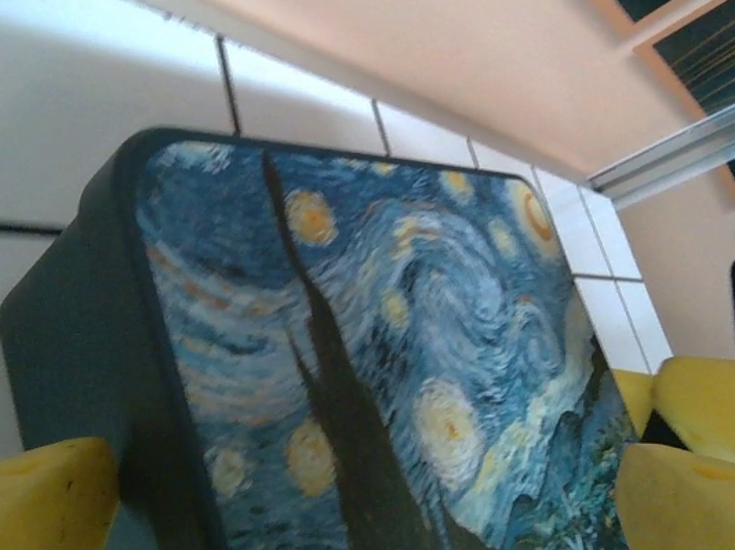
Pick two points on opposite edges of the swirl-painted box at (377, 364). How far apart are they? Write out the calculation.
True size ≈ 17.8 cm
Edge pixels: (7, 363), (604, 366)
Size in the image = √((604 − 7)² + (366 − 363)²) = 597 px
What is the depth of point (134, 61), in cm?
19.1
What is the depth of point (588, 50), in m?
0.379
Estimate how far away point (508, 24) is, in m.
0.329
